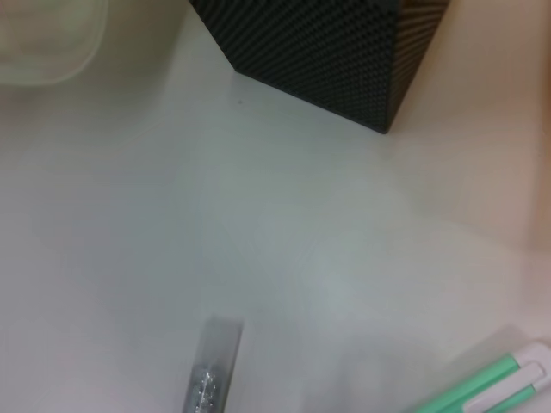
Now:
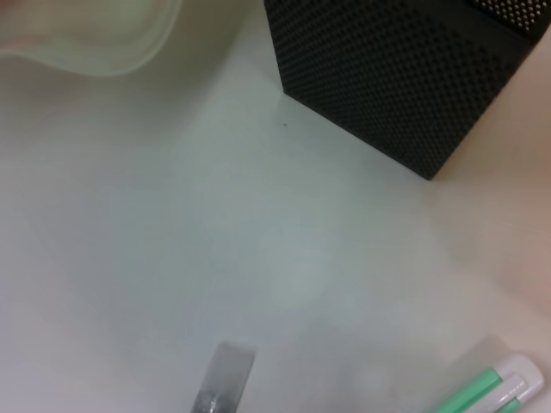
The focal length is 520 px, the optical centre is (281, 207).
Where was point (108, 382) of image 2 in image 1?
[108, 370]
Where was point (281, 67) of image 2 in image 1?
[224, 45]
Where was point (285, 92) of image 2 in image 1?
[236, 71]
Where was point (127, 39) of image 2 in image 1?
[79, 42]
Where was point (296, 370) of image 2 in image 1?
[282, 333]
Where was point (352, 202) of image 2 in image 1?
[314, 167]
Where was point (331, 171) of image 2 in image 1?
[290, 140]
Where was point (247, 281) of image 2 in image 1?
[225, 257]
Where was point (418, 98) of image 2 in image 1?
[345, 52]
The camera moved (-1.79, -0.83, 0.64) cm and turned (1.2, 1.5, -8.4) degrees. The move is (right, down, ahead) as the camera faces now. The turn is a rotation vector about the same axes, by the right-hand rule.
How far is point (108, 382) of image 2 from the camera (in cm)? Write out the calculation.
Match in image 1: (108, 370)
Lens distortion: small
With the camera's turn undone = (108, 370) rotated by (-1.2, -1.5, 8.4) degrees = (68, 355)
Shift in x = 68 - 108 = -40 px
Pixels from centre = 68 - 281 = -213 px
Depth = (focal length × move right - pixels from centre × move ahead) / shift = (520 × (-1.79) - (-213) × 0.64) / (-40) = (-930.8 - (-136.32)) / (-40) = -794.48 / (-40) = 19.9 cm
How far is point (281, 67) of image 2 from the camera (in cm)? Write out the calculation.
Match in image 1: (224, 45)
Lens distortion: small
With the camera's turn undone = (224, 45) rotated by (-1.2, -1.5, 8.4) degrees = (234, 49)
Shift in x = 234 - 281 = -47 px
Pixels from centre = 234 - 281 = -47 px
Depth = (focal length × move right - pixels from centre × move ahead) / shift = (520 × (-1.79) - (-47) × 0.64) / (-47) = (-930.8 - (-30.08)) / (-47) = -900.72 / (-47) = 19.2 cm
